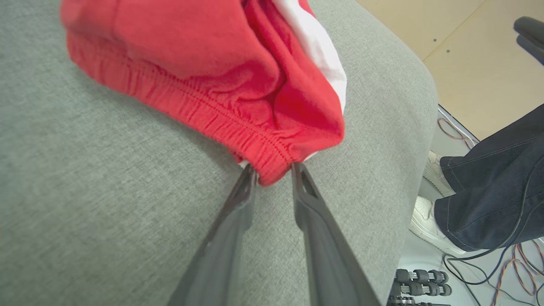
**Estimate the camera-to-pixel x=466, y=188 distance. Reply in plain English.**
Somewhere near 0.622 m.

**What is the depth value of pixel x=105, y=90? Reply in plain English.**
Roughly 0.106 m.

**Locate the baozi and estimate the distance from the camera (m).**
I can't find the baozi in this picture.

